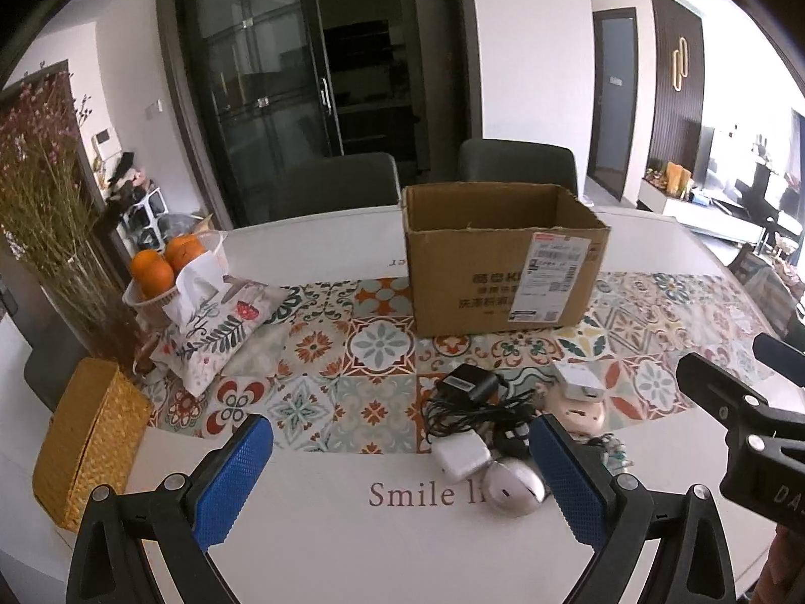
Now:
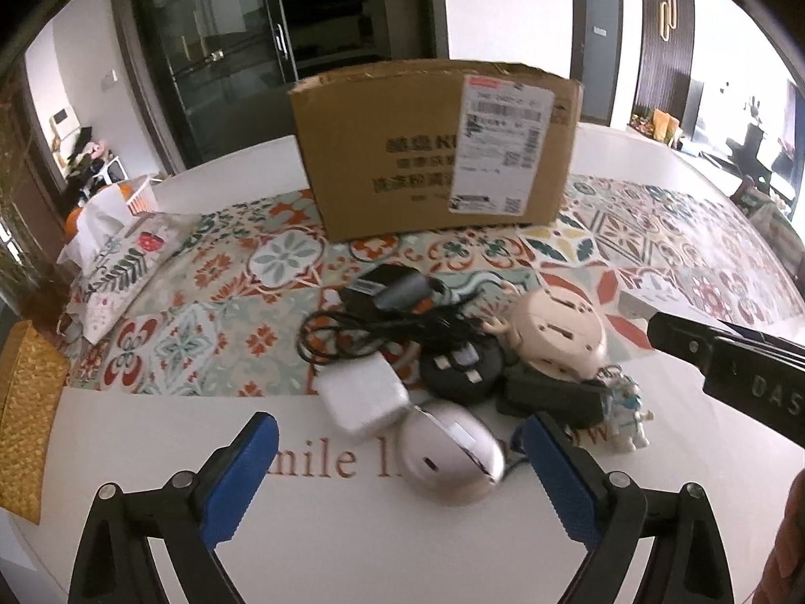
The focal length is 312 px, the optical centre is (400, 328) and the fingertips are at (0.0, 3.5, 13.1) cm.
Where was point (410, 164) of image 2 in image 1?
[487, 291]
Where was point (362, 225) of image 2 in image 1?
[445, 328]
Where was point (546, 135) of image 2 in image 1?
[580, 269]
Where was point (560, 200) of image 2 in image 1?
[584, 308]
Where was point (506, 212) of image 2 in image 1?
[546, 320]
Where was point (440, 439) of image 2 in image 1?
[511, 478]
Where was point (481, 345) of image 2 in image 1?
[531, 423]
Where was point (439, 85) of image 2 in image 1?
[515, 240]
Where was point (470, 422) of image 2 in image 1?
[526, 469]
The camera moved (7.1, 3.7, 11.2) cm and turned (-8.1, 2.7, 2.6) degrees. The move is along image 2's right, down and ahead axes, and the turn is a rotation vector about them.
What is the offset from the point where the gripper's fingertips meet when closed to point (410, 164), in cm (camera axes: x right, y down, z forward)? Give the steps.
In image 1: (487, 291)
Lens distortion: too large to triangulate
Depth ≈ 22.6 cm
Right of the camera ≈ 0.8 cm
Down from the camera ≈ -13.2 cm
Offset = (right, down, depth) − fingertips = (0.8, -13.2, 22.6) − (0.0, 3.5, 13.1) = (0.8, -16.7, 9.5) cm
Would the fingertips close on that exact spot? no
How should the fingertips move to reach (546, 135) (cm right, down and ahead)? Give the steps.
In image 1: (580, 269)
Lens distortion: too large to triangulate
Depth ≈ 20.0 cm
Right of the camera ≈ 12.0 cm
Down from the camera ≈ -16.0 cm
Offset = (right, down, depth) − fingertips = (12.0, -16.0, 20.0) − (0.0, 3.5, 13.1) = (12.0, -19.5, 6.9) cm
Would the fingertips close on that exact spot? no
